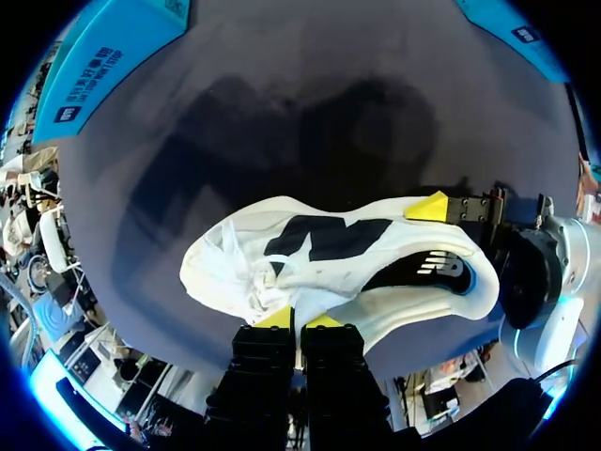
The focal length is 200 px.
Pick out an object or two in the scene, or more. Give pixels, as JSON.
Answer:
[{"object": "shoe tongue", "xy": [283, 299]}]

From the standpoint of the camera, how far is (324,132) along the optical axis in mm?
168

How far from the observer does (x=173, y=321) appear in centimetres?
29.1

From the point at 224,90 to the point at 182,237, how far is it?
7.16 inches

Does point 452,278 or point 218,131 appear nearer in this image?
point 452,278

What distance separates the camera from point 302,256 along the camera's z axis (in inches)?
4.96

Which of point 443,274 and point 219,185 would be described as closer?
point 443,274

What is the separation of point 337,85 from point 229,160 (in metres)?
0.132

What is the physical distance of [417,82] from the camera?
135 millimetres

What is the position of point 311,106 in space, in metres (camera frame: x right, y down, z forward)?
(0.011, -0.116, 0.161)

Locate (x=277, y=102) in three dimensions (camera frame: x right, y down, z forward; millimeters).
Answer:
(-21, -122, 162)

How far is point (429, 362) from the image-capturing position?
27.2 centimetres

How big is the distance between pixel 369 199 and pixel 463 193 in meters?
0.122

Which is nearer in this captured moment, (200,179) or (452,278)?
(452,278)

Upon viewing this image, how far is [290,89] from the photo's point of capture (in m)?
0.156

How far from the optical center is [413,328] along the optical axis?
0.239m

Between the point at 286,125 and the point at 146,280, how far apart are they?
1.088ft

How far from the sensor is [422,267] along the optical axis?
0.160 metres
